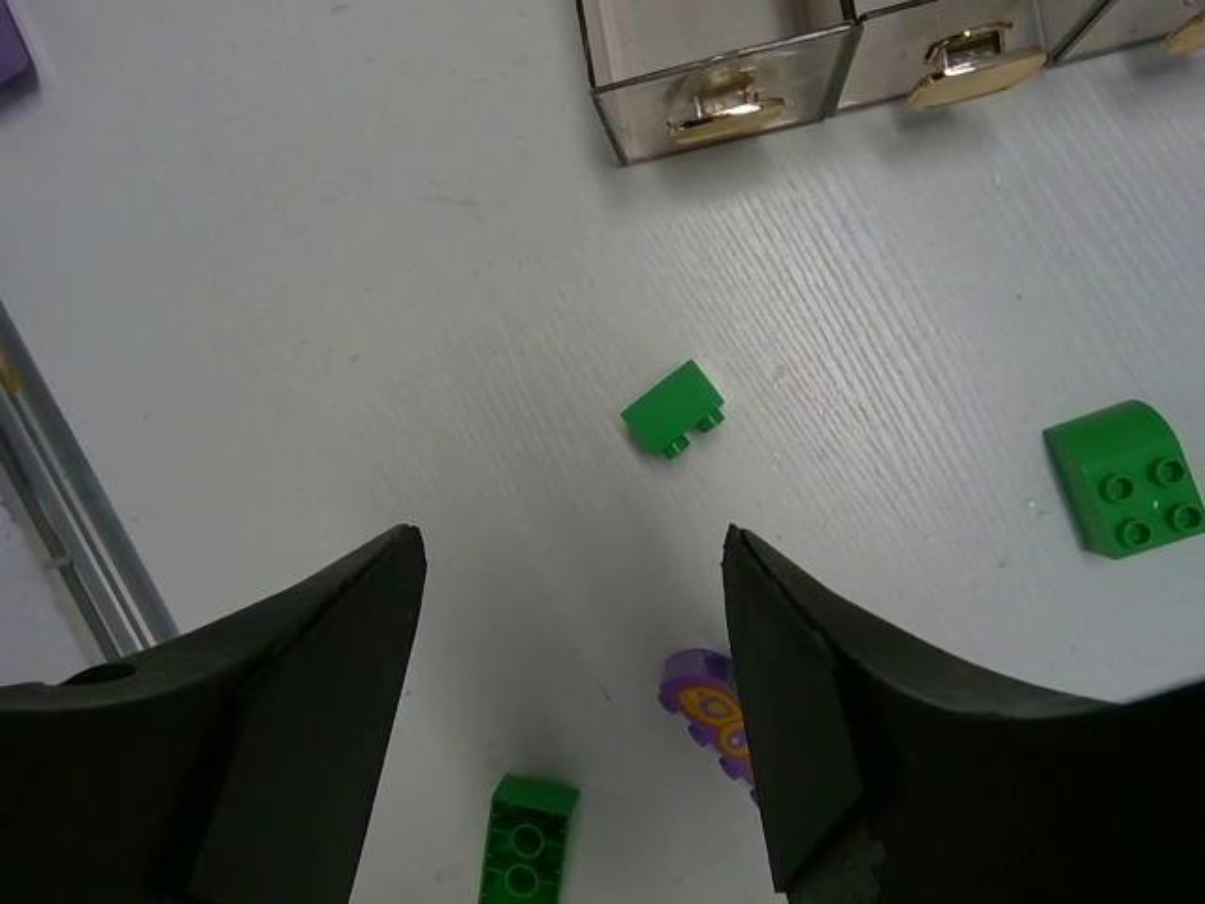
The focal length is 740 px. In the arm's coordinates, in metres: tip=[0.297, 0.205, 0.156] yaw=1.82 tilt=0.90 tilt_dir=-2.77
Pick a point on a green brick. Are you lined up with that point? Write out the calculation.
Green brick: at (533, 808)
Spot straight below the gripper: (638, 506)
Error right in the image ≈ -0.037 m
Error up in the image ≈ -0.114 m
Image right, in the arm's axes = (cos(yaw), sin(yaw)) = (cos(1.82), sin(1.82)) = (-0.247, 0.969)
Image up, in the arm's axes = (-sin(yaw), cos(yaw)) = (-0.969, -0.247)
Move = error right × image right + error up × image up = -0.037 × (-0.247, 0.969) + (-0.114) × (-0.969, -0.247) = (0.120, -0.008) m
Target = tip + move = (0.297, 0.205) + (0.120, -0.008) = (0.417, 0.197) m
Distance to move = √(0.120² + (-0.008)²) = 0.120 m
Lined up (within 0.02 m)? 0.120 ≥ 0.02, so no
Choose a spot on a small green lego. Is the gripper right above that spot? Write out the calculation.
Small green lego: at (1119, 456)
Spot straight below the gripper: (638, 506)
Error right in the image ≈ 0.166 m
Error up in the image ≈ 0.022 m
Image right, in the arm's axes = (cos(yaw), sin(yaw)) = (cos(1.82), sin(1.82)) = (-0.247, 0.969)
Image up, in the arm's axes = (-sin(yaw), cos(yaw)) = (-0.969, -0.247)
Move = error right × image right + error up × image up = 0.166 × (-0.247, 0.969) + 0.022 × (-0.969, -0.247) = (-0.062, 0.155) m
Target = tip + move = (0.297, 0.205) + (-0.062, 0.155) = (0.235, 0.360) m
Distance to move = √((-0.062)² + 0.155²) = 0.167 m
Lined up (within 0.02 m)? 0.167 ≥ 0.02, so no
